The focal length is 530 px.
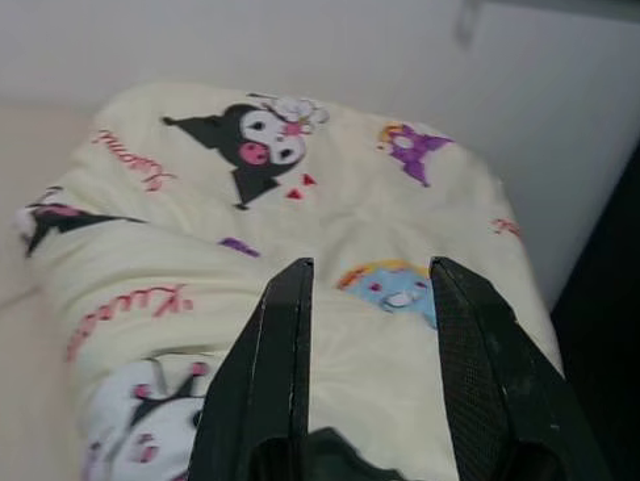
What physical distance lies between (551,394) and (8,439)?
52.2 centimetres

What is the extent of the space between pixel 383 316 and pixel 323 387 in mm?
99

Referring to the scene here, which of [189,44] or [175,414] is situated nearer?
[175,414]

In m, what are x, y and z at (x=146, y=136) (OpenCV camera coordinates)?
(-0.254, -0.153, 0.773)

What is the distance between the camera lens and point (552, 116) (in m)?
0.966

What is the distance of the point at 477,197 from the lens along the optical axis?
807 mm

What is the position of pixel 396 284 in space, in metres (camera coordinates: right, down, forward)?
(0.090, 0.052, 0.634)

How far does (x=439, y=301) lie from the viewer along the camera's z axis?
111mm

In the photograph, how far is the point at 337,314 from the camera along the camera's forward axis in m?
0.470

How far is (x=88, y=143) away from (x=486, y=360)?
76.9 centimetres

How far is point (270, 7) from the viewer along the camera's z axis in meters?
0.863

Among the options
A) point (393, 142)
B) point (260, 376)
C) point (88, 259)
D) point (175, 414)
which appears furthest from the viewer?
point (393, 142)

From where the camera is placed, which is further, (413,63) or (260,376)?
(413,63)

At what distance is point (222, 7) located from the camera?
863mm

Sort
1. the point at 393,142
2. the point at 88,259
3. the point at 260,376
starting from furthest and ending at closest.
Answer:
the point at 393,142 → the point at 88,259 → the point at 260,376

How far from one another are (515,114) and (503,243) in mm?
346

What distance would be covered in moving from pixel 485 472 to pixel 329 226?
25.15 inches

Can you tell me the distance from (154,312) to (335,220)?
333 mm

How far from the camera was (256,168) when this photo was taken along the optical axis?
30.71 inches

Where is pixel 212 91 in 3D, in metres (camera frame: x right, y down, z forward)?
(-0.180, -0.250, 0.877)

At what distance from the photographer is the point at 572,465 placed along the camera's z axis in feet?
0.213

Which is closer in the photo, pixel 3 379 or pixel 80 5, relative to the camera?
pixel 3 379

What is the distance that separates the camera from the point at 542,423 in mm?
70
